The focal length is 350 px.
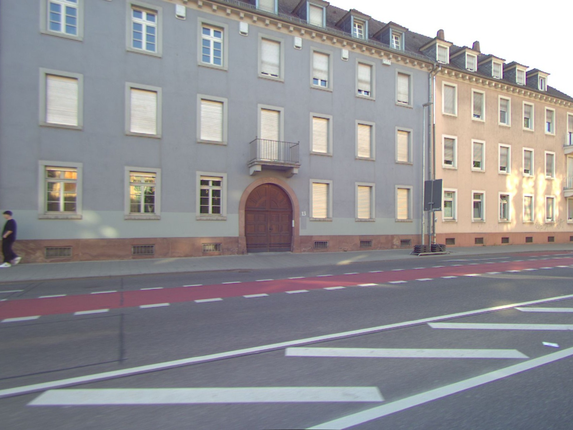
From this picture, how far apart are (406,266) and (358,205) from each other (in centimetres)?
843

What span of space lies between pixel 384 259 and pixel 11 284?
12.4 metres

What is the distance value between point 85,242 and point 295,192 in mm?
9572

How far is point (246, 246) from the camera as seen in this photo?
17.5m

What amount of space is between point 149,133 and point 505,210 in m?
24.5

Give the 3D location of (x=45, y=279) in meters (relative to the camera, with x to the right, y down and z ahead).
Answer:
(-6.58, 1.69, 10.01)

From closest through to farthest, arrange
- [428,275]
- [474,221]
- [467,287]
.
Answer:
[467,287], [428,275], [474,221]

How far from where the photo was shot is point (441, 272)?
10.1 metres

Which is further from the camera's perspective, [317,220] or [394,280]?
[317,220]

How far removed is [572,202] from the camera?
2880 centimetres

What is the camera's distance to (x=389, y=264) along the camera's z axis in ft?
41.1

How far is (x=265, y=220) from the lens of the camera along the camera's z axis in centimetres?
1790

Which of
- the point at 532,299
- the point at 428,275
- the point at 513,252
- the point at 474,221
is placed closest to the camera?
the point at 532,299

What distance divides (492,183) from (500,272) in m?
17.4

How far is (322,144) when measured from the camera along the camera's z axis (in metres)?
19.1

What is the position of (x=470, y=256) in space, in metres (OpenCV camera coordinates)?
(8.42, 1.83, 15.72)

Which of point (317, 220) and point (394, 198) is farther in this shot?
point (394, 198)

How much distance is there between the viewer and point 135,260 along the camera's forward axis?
44.8ft

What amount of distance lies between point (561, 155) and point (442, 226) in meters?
14.8

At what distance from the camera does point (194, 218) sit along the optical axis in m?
16.2

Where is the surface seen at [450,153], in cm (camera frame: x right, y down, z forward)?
(1106, -398, 2324)

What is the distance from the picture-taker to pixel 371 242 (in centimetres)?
2031

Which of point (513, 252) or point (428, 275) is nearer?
point (428, 275)
